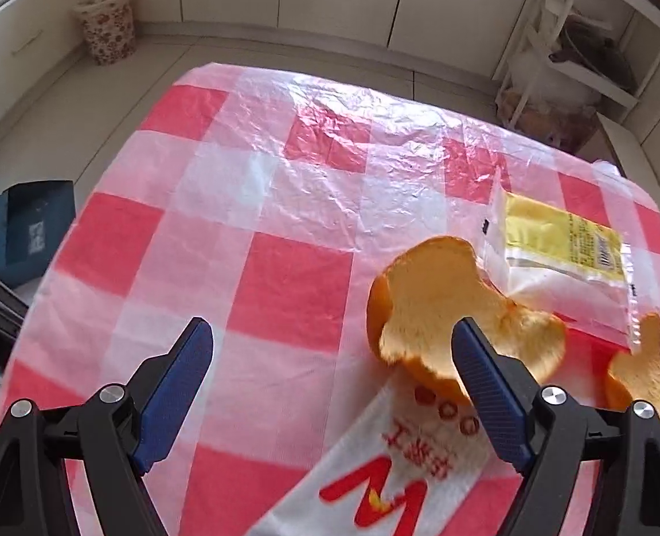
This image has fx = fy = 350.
In the actual world, the patterned basket near <106, 28> is how far from the red-and-white checked table near <286, 223>, in cm? Reply in plain English. -> Just about 121.1 cm.
Taking depth into account, what's the distance between the packet near <550, 251> and the blue box near <26, 229>, in cm? Reply in plain English. -> Looks like 94.6 cm.
Can you tell how far the patterned basket near <106, 28> is from the camera, in cm? Reply in plain English. -> I'd estimate 79.7 cm.
depth from camera for the packet near <550, 251>
(in cm) Reply in plain English. -> Approximately 19.5 cm.
How far is the point at <117, 240> away from the point at <216, 247>, in cm? Reply in plain English. -> About 6.0 cm apart.
Of the red-and-white checked table near <286, 223> and the blue box near <26, 229>, which sits deeper in the scene? Reply in plain English. -> The blue box is further away.
Roughly how far is the point at <86, 113> from the point at <607, 386> in the actual scene, in cm? Reply in plain English. -> Best guess: 122.3 cm.
Which of the two, the point at <86, 113> or the point at <216, 247>, is further from the camera? Reply in plain English. -> The point at <86, 113> is the more distant one.
